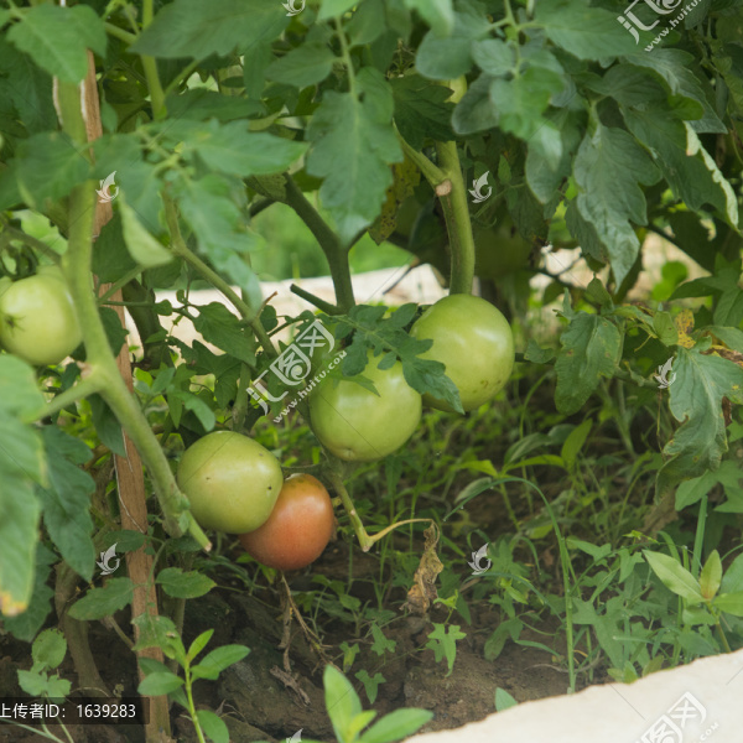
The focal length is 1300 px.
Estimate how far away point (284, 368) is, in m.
0.850
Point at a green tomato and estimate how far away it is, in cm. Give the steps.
Location: (467, 347)
Opposite edges: (450, 295), (486, 401)
Span in the image = √((486 - 450)² + (401 - 295)²) = 112 px
Actual span ≈ 7.4 cm
Depth = focal length · actual span / span in the image = 1300 · 7.4 / 112 = 85.9 cm
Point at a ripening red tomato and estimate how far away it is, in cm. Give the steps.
Location: (294, 526)
Opposite edges: (266, 565), (322, 483)
Span in the image = √((322 - 266)² + (565 - 483)²) = 99 px
Actual span ≈ 6.6 cm
Depth = focal length · actual span / span in the image = 1300 · 6.6 / 99 = 86.7 cm
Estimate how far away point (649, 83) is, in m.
0.783
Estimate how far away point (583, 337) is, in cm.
88.6
